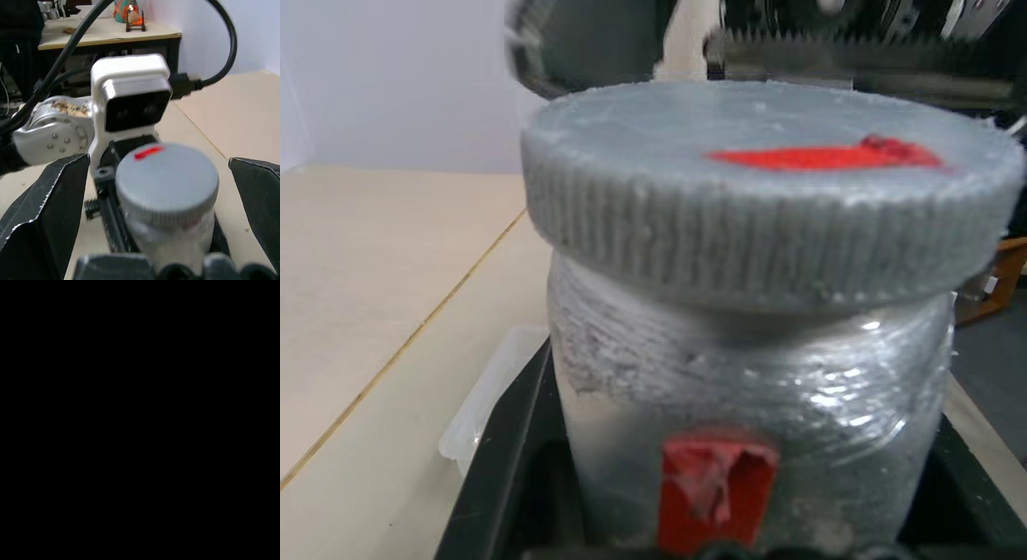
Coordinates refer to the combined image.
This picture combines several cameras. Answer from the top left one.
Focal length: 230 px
### What is the direct line distance between the lid at column 166, row 175 and pixel column 28, row 143?
[a] 1.5 inches
[b] 6.1 inches
[c] 3.0 inches
b

### Pixel column 82, row 126 vs the lid at column 166, row 175: how much deeper into the scene is the first?
[a] 4.4 inches
[b] 0.6 inches
[c] 1.2 inches
[d] 2.3 inches
a

### between pixel column 167, row 98 and pixel column 77, row 212 which is further from camera
[a] pixel column 167, row 98
[b] pixel column 77, row 212
a

### Pixel column 43, row 89: more than 4 inches from the lens or not?
[a] No
[b] Yes
b

### how far away is pixel column 28, row 143 from the camera in this shot
[a] 4.9 inches
[b] 8.1 inches
b

### Quick one: depth of pixel column 115, row 134?
[a] 3.5 inches
[b] 1.1 inches
[c] 2.0 inches
[d] 6.4 inches
d

### Tell me the distance from the viewpoint to pixel column 23, row 168.
[a] 18.0 inches
[b] 9.0 inches
b

